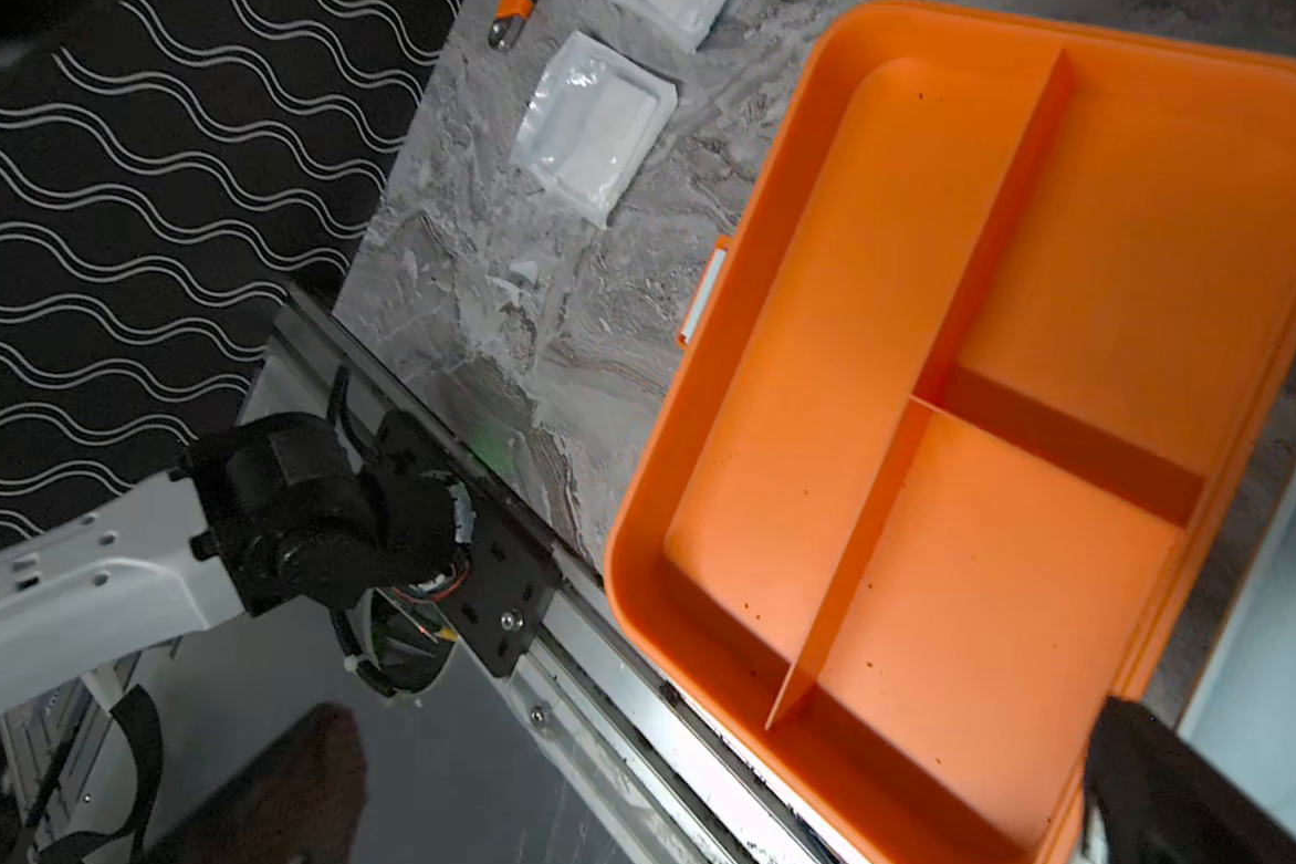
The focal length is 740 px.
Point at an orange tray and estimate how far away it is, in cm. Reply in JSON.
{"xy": [1051, 218], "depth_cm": 23.0}
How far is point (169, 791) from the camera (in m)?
0.61
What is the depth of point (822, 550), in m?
0.25
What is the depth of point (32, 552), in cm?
34.0
